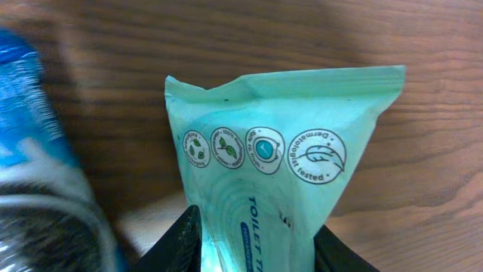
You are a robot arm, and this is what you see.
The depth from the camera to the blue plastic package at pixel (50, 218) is 6.9cm.
